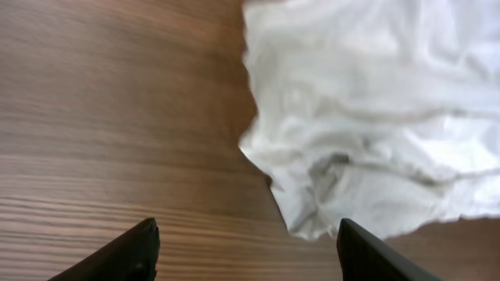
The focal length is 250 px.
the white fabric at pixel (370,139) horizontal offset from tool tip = 100 mm right
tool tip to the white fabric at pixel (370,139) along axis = 119 mm
